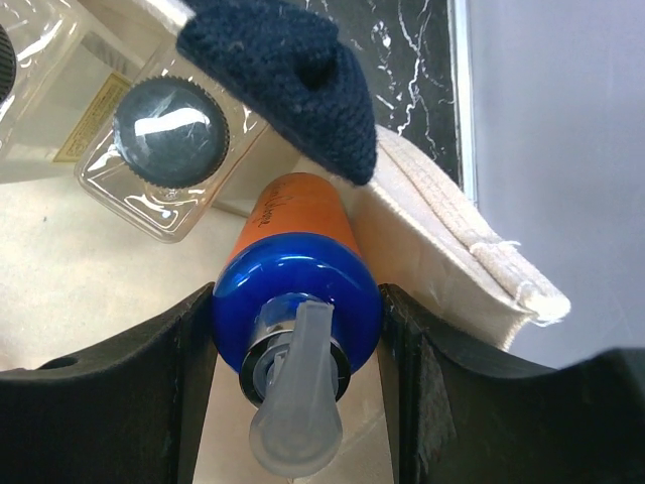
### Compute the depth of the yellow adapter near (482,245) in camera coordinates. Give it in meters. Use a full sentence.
I can't spot any yellow adapter.

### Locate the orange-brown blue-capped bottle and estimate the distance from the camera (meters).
(297,273), 0.118m

